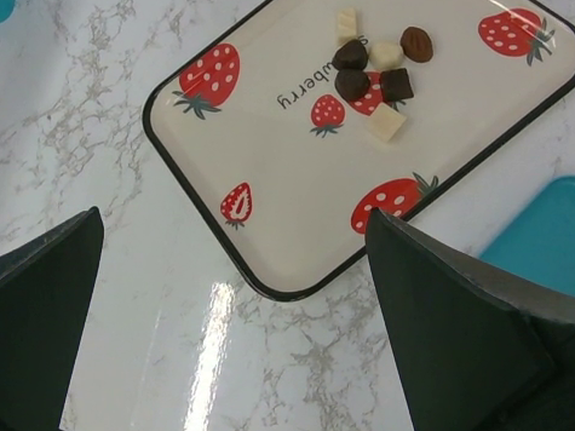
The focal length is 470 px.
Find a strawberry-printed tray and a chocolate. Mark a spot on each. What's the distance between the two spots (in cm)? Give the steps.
Strawberry-printed tray: at (279, 161), depth ≈ 44.7 cm
Chocolate: at (351, 56), depth ≈ 44.8 cm
Difference in the image plane ≈ 12.1 cm
Depth difference = 44.8 - 44.7 = 0.1 cm
Straight-line distance = √(difference in the image plane² + depth difference²) = √(12.1² + 0.1²) = 12.1 cm
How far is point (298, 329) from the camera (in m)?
0.393
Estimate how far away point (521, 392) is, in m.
0.069
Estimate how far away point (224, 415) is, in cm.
38.6
